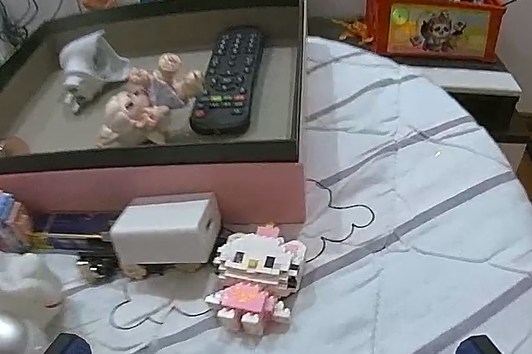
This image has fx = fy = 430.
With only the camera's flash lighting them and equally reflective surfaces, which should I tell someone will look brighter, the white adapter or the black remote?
the white adapter

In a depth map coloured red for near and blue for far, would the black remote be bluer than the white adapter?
yes

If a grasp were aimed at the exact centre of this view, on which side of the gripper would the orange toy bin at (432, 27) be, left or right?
right

